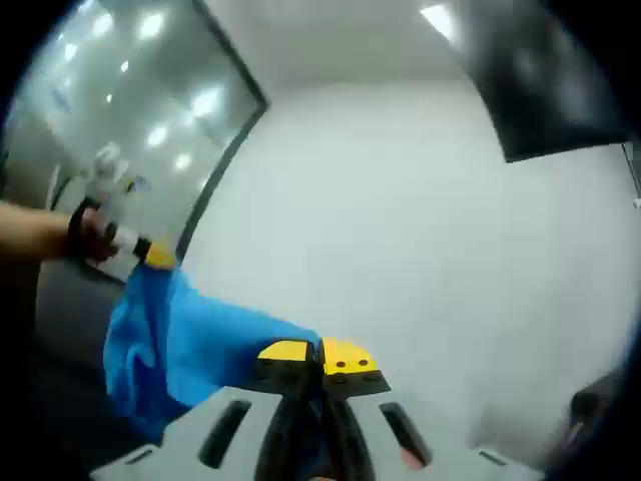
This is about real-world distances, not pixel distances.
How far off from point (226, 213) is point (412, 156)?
878 mm

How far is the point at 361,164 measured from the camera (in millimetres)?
789

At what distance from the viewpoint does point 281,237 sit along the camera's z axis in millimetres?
783

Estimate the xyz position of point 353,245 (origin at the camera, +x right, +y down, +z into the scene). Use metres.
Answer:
(0.104, 0.017, 0.665)

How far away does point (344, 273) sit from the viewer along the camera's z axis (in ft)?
2.10

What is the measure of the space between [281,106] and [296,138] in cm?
51.3

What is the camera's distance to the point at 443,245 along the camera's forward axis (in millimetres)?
550

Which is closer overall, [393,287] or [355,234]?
[393,287]

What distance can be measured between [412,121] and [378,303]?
2.613 feet

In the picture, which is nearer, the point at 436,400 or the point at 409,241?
the point at 436,400

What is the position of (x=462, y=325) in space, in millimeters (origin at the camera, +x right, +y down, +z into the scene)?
(380, 229, 440)

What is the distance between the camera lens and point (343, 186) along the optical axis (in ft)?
2.54

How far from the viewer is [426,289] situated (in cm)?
52.3

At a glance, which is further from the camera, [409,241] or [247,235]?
[247,235]

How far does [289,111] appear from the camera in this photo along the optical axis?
119.8 cm

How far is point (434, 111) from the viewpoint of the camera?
77.6cm

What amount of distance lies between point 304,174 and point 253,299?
54.6 cm

